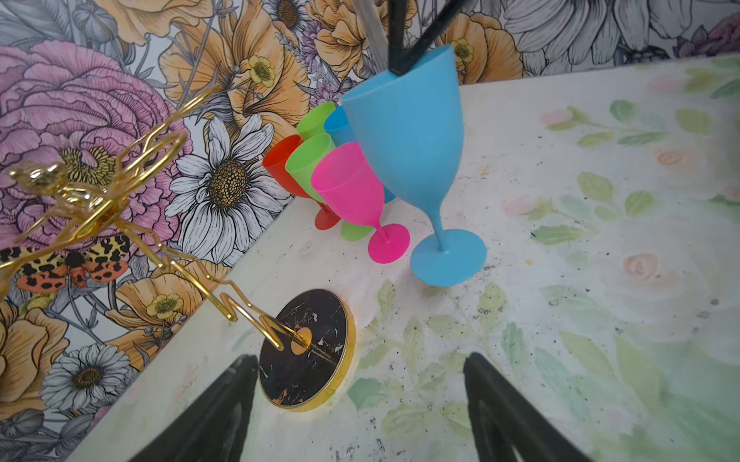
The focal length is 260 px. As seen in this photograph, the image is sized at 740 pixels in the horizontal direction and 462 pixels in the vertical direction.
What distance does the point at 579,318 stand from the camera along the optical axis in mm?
259

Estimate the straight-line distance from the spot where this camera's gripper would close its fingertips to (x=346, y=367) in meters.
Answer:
0.27

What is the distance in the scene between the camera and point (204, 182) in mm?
573

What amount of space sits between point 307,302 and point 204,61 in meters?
0.50

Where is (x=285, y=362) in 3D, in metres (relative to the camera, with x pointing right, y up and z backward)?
(-0.105, -0.183, -0.365)

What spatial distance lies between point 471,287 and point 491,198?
14.2 centimetres

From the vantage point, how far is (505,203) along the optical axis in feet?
1.24

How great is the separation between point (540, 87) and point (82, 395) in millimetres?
1059

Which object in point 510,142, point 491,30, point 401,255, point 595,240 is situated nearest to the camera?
point 595,240

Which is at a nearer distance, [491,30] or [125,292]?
[125,292]

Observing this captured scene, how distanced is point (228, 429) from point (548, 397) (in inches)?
10.91

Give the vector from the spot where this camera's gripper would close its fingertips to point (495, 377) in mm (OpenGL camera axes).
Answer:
(44, 4, 10)

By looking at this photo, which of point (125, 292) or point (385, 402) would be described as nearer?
point (385, 402)

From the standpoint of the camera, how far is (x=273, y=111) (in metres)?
0.64

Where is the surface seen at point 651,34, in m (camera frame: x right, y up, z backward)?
(0.492, 0.296, -0.440)

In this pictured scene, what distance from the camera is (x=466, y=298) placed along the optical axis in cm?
32.2

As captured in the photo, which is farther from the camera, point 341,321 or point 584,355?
point 341,321

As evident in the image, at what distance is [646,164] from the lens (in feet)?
1.04

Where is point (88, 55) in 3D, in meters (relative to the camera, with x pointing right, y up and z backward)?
(-0.448, 0.256, -0.426)

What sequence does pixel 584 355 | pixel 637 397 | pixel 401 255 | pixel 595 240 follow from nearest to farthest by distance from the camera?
pixel 637 397, pixel 584 355, pixel 595 240, pixel 401 255

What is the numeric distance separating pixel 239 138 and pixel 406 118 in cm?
54.6

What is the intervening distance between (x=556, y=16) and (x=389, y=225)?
49.9 centimetres

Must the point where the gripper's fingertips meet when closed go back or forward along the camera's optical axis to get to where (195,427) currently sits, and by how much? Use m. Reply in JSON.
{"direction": "back", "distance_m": 0.030}

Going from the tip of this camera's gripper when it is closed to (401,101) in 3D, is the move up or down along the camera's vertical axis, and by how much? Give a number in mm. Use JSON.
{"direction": "up", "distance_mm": 120}

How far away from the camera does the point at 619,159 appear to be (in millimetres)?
338

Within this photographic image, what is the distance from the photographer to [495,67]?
630mm

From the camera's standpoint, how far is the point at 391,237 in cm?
44.0
